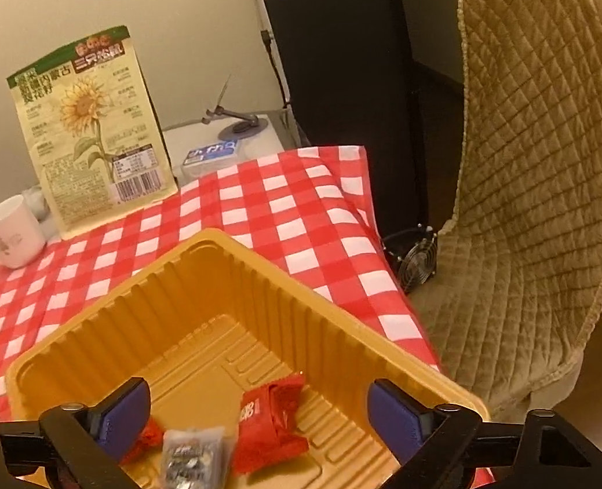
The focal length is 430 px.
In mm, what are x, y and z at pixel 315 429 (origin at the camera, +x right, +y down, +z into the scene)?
(11, 118, 261)

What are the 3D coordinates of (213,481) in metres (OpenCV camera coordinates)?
(-0.049, 0.139, 0.224)

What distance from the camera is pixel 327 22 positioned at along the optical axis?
0.83m

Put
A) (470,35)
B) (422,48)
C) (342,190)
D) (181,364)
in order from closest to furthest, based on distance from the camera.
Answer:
1. (181,364)
2. (342,190)
3. (470,35)
4. (422,48)

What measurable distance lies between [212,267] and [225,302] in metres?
0.03

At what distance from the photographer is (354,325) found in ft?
0.78

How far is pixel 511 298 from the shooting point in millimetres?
720

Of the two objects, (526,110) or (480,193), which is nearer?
(526,110)

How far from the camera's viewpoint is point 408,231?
29.42 inches

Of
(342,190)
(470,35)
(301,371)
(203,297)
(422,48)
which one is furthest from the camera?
(422,48)

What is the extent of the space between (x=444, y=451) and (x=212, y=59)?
3.988ft

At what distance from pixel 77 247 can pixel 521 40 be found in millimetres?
719

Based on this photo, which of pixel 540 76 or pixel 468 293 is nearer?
pixel 540 76

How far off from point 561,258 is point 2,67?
4.723 feet

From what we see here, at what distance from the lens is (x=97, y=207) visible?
0.56 m

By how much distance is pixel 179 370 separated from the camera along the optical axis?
12.81 inches

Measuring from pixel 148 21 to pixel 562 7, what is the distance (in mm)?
994

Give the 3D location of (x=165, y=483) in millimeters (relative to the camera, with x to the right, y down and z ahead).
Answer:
(-80, 144, 224)

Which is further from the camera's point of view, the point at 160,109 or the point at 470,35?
the point at 160,109

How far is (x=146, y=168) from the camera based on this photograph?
561 mm

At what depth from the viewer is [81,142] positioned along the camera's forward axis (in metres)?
0.54

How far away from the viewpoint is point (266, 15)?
2.669 ft

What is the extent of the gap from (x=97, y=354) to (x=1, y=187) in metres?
1.23
